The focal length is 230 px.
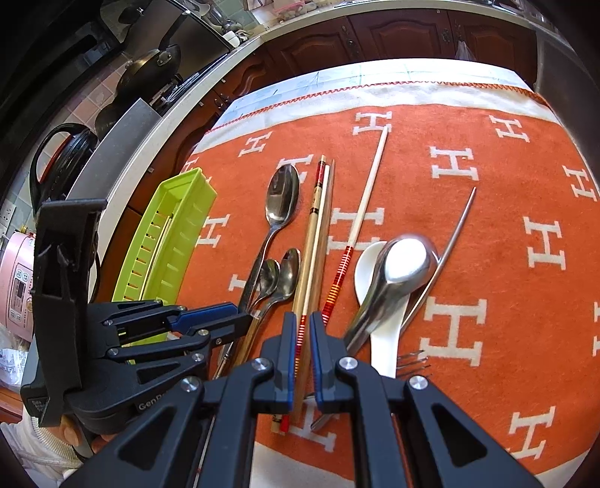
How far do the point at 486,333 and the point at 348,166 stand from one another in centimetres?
19.2

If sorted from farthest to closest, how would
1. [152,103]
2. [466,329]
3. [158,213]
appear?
[152,103]
[158,213]
[466,329]

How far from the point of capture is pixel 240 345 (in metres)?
0.187

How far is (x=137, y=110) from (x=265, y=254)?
0.513m

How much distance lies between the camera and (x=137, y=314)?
0.137m

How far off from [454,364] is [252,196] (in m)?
0.255

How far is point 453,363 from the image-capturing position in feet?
0.373

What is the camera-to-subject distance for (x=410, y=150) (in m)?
0.191

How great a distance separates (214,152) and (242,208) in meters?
0.192

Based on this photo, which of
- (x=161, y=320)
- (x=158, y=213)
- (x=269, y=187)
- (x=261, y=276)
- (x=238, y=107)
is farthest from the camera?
(x=238, y=107)

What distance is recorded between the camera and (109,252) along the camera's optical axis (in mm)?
334

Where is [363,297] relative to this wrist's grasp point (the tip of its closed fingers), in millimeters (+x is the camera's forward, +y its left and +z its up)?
(21, -42, 10)

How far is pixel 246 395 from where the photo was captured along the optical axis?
0.209ft

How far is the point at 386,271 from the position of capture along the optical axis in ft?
0.447

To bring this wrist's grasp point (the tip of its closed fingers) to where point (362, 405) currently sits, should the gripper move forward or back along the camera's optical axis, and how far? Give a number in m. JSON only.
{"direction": "back", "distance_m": 0.071}

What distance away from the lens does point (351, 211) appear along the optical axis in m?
0.193

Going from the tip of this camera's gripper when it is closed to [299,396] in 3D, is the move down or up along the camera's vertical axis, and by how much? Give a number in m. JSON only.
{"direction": "down", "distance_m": 0.056}

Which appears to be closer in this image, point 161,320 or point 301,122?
point 161,320

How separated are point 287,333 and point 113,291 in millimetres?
446

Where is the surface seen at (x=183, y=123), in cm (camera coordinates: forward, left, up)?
(43.9, 28.7, 33.3)

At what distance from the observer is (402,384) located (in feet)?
0.227

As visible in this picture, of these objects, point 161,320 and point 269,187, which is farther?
point 269,187

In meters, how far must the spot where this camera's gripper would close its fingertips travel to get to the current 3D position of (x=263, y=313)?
0.066

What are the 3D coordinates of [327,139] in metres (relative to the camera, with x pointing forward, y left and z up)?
(0.246, -0.031, 0.142)

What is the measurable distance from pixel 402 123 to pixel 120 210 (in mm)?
481

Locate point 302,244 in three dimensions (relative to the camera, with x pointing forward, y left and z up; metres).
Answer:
(0.201, -0.002, 0.013)

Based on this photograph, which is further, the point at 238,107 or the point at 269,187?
the point at 238,107
